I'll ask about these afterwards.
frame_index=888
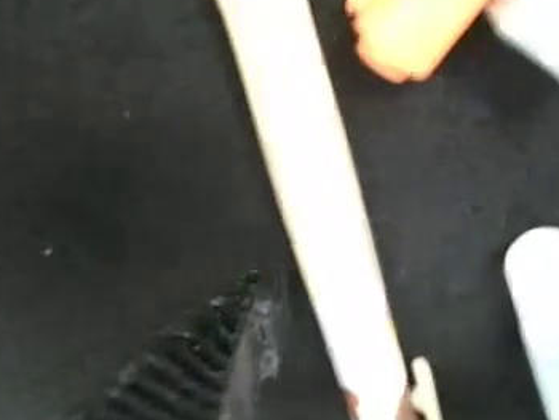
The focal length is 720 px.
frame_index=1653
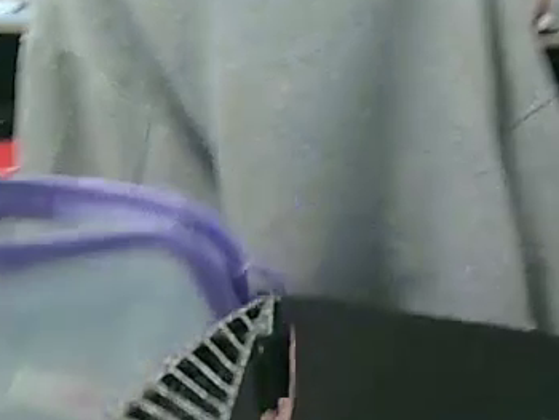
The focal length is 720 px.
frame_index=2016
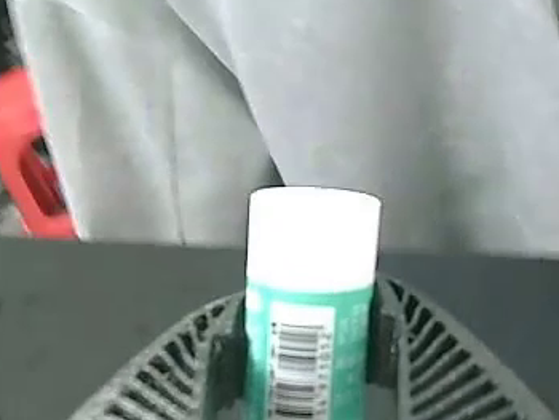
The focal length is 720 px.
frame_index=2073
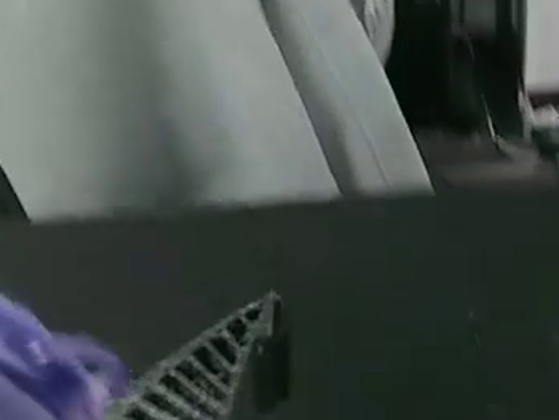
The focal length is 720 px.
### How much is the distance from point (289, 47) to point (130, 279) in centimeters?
20.8

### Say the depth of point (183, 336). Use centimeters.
40.9

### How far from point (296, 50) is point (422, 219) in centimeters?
18.4

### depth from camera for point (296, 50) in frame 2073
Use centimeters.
54.0

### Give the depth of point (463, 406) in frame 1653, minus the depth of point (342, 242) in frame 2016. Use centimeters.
28.4

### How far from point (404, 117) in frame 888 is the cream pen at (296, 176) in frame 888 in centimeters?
1.9

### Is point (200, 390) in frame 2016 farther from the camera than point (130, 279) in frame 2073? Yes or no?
No

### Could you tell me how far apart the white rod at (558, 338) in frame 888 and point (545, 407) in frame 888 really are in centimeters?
1.8

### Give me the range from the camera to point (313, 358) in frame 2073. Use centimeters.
37.0

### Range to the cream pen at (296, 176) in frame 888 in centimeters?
10.8

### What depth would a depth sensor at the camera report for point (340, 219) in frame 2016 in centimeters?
12.1

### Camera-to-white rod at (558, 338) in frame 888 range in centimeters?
11.5

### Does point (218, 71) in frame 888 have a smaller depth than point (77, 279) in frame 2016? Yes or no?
Yes

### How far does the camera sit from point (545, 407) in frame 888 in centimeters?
12.6

